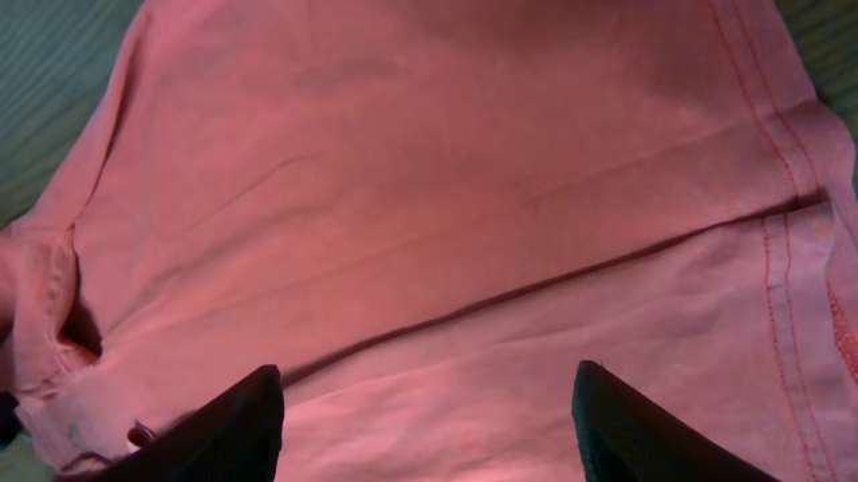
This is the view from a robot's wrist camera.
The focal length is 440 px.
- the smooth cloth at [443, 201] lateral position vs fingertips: right 0.008 m
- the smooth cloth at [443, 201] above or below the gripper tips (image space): above
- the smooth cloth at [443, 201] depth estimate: 0.212 m
